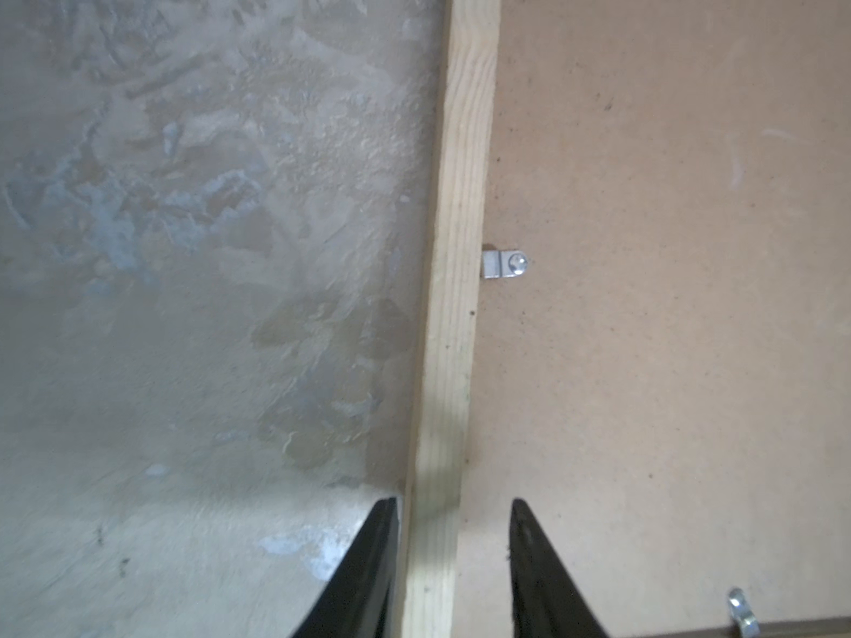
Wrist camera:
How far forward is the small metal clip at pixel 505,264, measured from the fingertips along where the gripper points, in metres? The small metal clip at pixel 505,264: 0.054 m.
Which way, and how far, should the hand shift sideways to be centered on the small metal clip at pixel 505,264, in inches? 0.8 in to the right, more or less.
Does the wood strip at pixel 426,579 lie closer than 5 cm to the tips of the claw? yes
